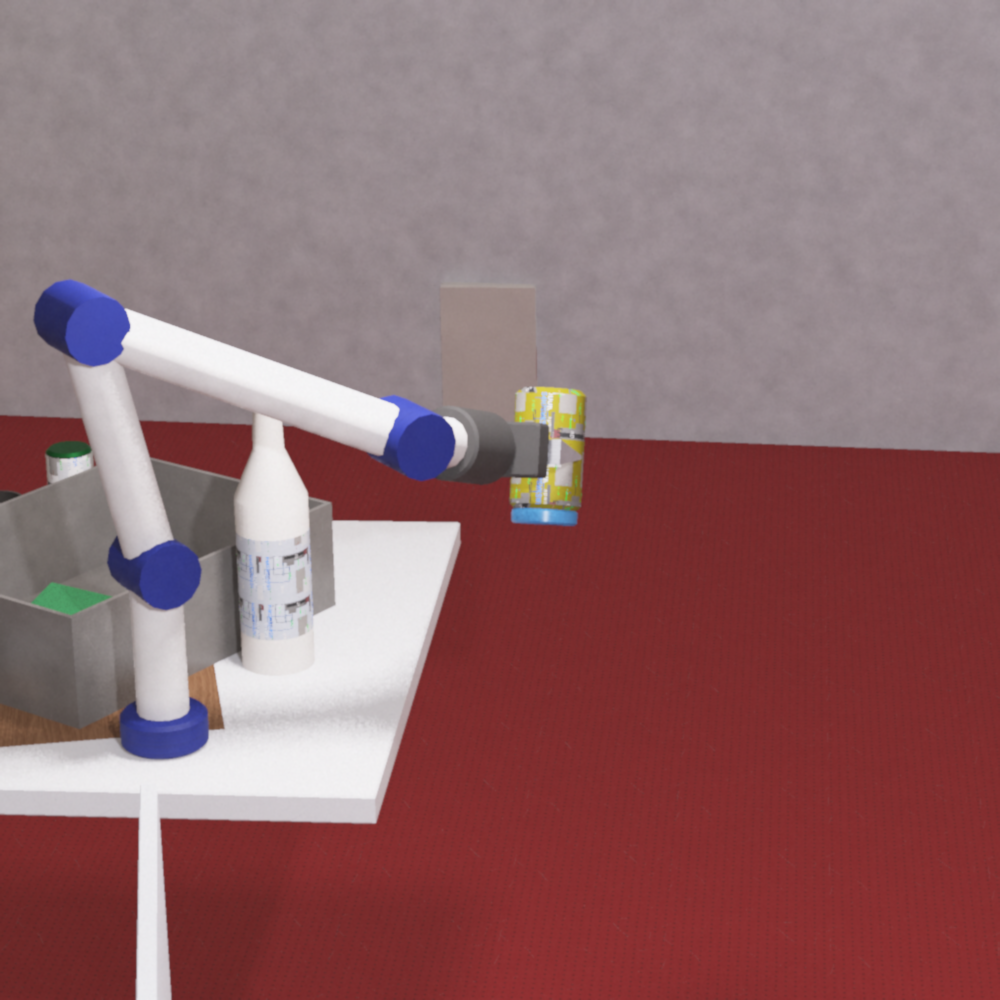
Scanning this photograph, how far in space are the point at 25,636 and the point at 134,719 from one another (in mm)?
161

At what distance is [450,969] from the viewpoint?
4236 millimetres

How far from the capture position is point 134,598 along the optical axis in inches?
114.65

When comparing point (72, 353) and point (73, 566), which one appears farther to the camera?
point (73, 566)

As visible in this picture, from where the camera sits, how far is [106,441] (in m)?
2.830

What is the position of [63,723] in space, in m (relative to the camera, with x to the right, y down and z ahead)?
(-0.439, 0.225, 3.030)

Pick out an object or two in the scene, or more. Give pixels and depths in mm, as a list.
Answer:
- jar (561, 479): 3108 mm

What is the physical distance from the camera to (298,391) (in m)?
2.844

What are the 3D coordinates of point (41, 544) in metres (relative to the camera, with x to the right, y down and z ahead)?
(-0.509, 0.049, 3.350)

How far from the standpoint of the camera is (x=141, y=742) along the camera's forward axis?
2939 mm

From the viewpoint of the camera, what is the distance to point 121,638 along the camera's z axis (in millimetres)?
3042

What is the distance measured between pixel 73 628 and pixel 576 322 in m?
3.425

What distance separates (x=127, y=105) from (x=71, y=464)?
304.4 centimetres

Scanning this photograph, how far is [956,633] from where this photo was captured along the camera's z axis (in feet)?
17.546

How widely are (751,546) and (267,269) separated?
1.295m

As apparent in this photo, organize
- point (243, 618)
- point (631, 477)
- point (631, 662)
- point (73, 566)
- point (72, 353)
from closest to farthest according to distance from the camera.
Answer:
point (72, 353) < point (243, 618) < point (73, 566) < point (631, 662) < point (631, 477)

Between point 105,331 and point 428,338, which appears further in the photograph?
point 428,338

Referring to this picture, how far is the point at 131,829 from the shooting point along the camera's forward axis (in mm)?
4674
